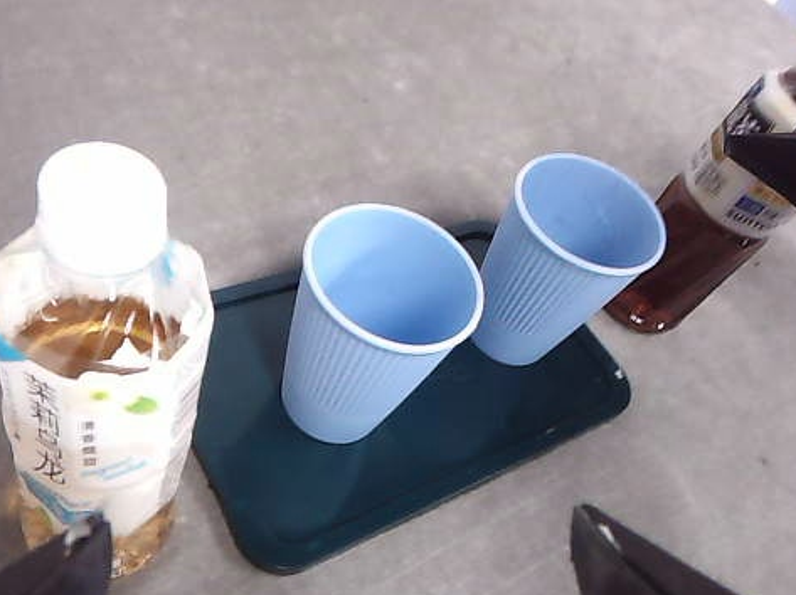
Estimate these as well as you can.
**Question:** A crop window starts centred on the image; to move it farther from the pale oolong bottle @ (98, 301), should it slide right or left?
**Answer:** Right

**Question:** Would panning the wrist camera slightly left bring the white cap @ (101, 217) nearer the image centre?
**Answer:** Yes

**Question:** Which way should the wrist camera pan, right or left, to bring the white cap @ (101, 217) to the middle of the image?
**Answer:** Left

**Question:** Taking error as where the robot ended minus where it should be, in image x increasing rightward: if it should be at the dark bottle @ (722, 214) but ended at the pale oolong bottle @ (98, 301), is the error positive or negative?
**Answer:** Negative

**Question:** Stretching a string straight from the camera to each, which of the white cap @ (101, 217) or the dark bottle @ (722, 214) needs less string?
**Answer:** The white cap

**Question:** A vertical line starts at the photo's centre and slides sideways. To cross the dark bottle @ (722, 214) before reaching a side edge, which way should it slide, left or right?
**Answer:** Right

